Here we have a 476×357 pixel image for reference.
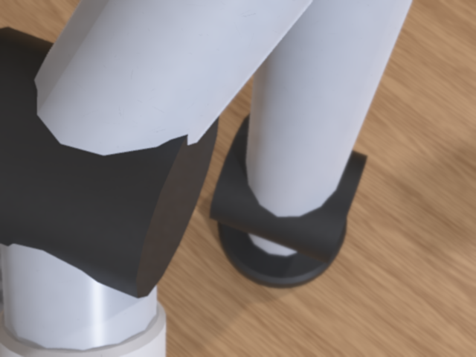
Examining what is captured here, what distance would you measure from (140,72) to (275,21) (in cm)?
4.8

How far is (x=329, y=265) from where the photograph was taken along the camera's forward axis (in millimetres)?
634

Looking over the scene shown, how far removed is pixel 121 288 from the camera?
0.945ft

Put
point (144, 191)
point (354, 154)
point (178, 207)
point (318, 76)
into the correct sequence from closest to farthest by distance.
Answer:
point (144, 191)
point (178, 207)
point (318, 76)
point (354, 154)

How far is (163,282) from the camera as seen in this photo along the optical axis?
65.3 centimetres

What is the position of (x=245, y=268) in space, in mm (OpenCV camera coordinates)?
(6, 76, 623)

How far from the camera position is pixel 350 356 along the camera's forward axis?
632 mm

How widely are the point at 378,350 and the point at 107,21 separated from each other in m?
0.468

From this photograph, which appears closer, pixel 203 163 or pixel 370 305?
pixel 203 163

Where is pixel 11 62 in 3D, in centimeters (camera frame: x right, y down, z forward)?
(-8.6, -4.4, 28.0)

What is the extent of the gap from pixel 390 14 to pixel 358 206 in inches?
15.37

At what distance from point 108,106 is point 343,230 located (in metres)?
0.406

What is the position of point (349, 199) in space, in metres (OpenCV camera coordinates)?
(0.076, 0.014, 0.505)

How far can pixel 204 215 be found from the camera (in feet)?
2.202

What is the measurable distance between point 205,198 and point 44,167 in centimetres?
41.2

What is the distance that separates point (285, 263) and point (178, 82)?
0.394m

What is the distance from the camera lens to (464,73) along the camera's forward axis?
0.713m

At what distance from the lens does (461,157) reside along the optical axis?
0.687 m

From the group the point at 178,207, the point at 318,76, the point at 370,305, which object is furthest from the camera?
the point at 370,305

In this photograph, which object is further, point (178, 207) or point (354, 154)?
point (354, 154)

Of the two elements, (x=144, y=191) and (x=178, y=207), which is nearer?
(x=144, y=191)

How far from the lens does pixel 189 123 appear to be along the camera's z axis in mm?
264

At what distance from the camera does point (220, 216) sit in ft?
1.759
